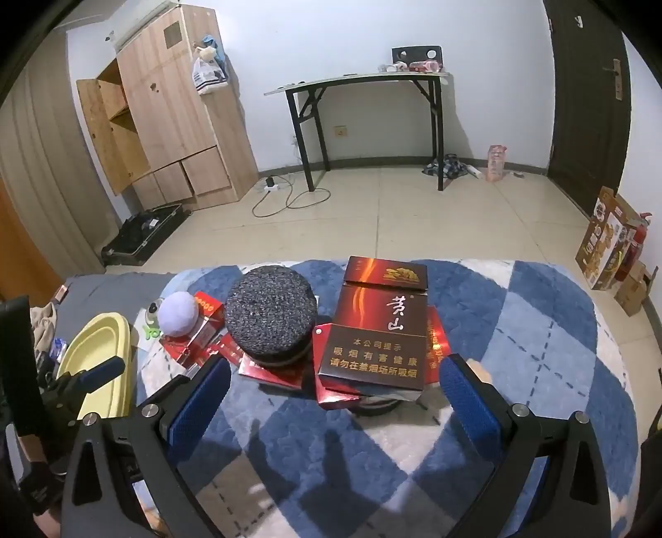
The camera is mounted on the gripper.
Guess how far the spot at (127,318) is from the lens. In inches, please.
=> 13.2 inches
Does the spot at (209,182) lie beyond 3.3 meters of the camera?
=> no
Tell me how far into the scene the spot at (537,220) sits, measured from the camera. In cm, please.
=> 105.5 centimeters
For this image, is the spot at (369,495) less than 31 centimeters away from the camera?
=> yes
